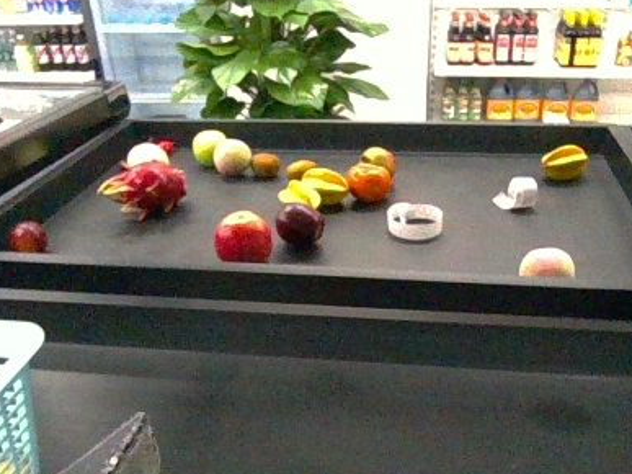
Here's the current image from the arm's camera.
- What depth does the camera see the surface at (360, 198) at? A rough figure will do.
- 130cm.
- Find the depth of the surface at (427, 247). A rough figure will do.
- 111cm.
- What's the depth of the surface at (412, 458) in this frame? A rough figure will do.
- 68cm.
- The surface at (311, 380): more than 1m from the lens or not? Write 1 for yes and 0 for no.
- 0
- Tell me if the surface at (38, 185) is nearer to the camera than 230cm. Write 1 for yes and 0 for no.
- 1
